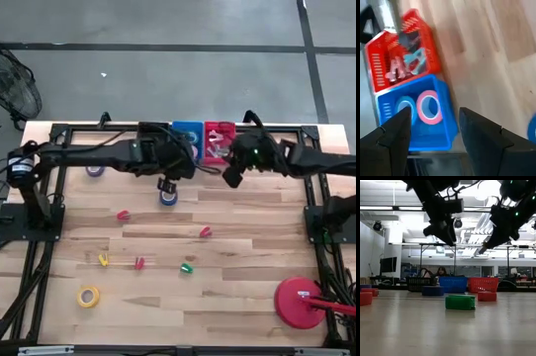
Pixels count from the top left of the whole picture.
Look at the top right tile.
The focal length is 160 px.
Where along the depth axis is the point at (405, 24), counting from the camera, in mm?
Around 283 mm.
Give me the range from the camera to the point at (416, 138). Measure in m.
It's roughly 0.310 m from the lens.
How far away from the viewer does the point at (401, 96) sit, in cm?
I'd say 32.2 cm.
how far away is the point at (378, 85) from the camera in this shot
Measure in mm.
320 mm, roughly.
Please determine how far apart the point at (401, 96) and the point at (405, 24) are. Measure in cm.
I'd say 14.0 cm.
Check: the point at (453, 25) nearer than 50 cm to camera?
Yes.
